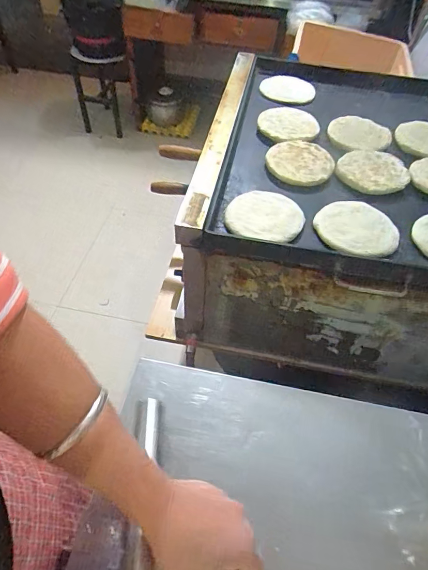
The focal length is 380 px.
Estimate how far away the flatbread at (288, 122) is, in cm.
78.3
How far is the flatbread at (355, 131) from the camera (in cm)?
78.4
